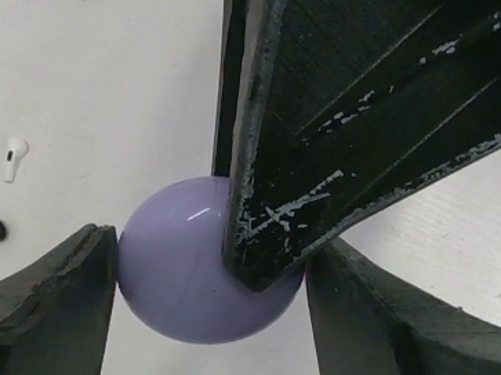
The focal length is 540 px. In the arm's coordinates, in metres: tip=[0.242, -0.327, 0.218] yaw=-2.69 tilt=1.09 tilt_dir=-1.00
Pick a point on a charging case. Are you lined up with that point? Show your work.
Charging case: pixel (187, 283)
Where the gripper would land if lowered straight down: (207, 237)
Gap right in the image ~ -0.002 m
Gap up in the image ~ -0.013 m
Image right, in the arm's axes = (cos(yaw), sin(yaw)) = (cos(-2.69), sin(-2.69)) = (-0.900, -0.436)
Image up, in the arm's axes = (-sin(yaw), cos(yaw)) = (0.436, -0.900)
Move = gap right * image right + gap up * image up = -0.002 * (-0.900, -0.436) + (-0.013) * (0.436, -0.900) = (-0.004, 0.013) m
Target = tip + move = (0.242, -0.327) + (-0.004, 0.013) = (0.238, -0.314) m
Distance to move = sqrt((-0.004)**2 + 0.013**2) = 0.014 m
Lined up (within 0.02 m)? 0.014 < 0.02, so yes
